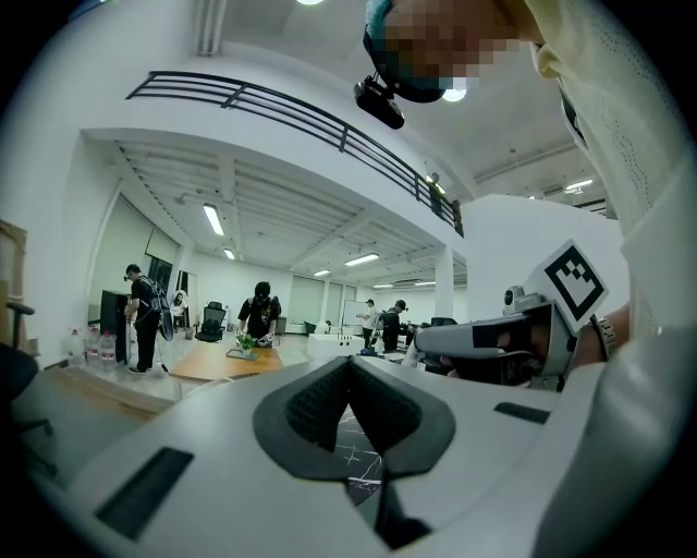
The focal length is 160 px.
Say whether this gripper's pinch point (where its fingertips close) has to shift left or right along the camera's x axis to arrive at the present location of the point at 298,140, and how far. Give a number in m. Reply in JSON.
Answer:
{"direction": "left", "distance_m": 0.535}

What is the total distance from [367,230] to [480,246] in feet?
8.680

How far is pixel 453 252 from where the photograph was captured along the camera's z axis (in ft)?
10.167

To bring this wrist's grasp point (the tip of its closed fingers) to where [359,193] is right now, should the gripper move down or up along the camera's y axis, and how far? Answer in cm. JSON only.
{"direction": "up", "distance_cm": 104.1}

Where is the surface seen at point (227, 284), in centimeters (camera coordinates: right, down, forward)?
(-447.8, 27.3, 533.9)

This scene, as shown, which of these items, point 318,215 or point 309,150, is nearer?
point 309,150

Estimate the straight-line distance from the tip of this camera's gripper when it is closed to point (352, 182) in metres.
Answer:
2.016

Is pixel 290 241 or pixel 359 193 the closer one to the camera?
pixel 359 193

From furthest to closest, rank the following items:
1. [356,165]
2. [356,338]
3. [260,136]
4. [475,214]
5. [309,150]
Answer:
1. [356,338]
2. [475,214]
3. [356,165]
4. [309,150]
5. [260,136]

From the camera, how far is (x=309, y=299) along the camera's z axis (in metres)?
6.181

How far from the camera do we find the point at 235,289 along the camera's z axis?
548.8 centimetres

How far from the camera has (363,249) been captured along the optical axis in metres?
4.320

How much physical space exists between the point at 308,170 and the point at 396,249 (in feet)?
10.156

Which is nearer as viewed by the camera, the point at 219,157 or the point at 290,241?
the point at 219,157

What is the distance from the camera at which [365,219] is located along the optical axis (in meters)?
2.510

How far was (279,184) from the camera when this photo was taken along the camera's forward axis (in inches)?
81.76

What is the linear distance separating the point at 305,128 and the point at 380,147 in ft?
4.331

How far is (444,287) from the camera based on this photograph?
2.809 m

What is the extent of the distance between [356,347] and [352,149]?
4.729 m

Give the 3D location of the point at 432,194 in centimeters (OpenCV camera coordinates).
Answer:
(191.0, -187.0, 324.6)

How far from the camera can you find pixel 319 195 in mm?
2293

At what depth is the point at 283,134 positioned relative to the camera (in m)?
1.351

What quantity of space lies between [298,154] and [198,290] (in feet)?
20.373

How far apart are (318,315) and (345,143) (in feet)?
18.251

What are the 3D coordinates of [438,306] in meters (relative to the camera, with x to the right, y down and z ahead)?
(1.695, 0.547, 2.848)

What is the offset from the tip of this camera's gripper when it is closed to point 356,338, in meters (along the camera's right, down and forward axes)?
(0.256, 1.765, 4.651)

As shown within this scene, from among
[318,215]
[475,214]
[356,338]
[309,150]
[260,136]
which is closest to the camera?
[260,136]
